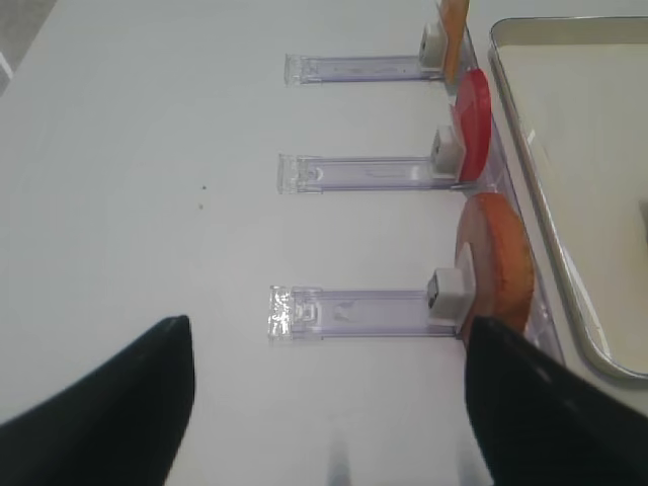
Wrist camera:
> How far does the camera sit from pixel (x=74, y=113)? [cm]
46.9 centimeters
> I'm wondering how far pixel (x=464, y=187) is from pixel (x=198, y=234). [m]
0.215 meters
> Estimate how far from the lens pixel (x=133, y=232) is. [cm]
38.6 centimeters
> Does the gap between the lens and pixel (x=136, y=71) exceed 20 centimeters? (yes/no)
yes
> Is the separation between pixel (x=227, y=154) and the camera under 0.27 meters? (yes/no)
no
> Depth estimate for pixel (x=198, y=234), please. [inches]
15.1 inches
